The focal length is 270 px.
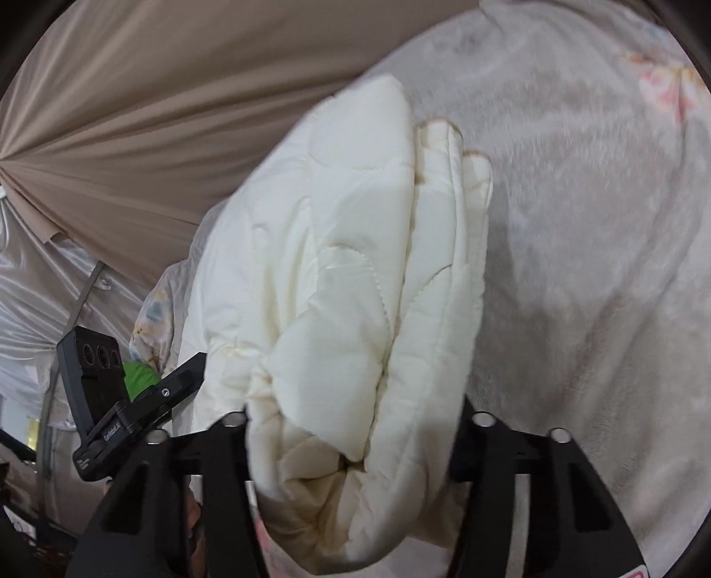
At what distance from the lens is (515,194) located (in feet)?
0.498

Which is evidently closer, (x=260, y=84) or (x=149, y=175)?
(x=260, y=84)

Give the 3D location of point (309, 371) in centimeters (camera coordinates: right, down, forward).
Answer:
(-1.4, 2.2, 7.8)

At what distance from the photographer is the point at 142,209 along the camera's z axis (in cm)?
59.3

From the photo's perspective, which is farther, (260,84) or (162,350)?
(162,350)

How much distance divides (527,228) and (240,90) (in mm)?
528

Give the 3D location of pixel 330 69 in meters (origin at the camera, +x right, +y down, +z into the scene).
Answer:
(-0.047, -0.416, 0.370)

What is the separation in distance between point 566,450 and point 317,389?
0.076 m

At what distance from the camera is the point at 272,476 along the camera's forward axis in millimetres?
62

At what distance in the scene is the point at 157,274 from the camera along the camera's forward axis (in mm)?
837

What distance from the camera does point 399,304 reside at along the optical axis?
0.082 meters

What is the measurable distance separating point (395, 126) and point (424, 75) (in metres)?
0.322

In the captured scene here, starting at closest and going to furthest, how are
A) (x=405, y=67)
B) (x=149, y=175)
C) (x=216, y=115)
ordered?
(x=405, y=67)
(x=216, y=115)
(x=149, y=175)

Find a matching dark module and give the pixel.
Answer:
[95, 382]

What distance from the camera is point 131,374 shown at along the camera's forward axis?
0.589 meters

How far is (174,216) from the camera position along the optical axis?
658mm

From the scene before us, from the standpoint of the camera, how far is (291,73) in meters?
0.364

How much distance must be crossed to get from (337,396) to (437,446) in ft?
0.105
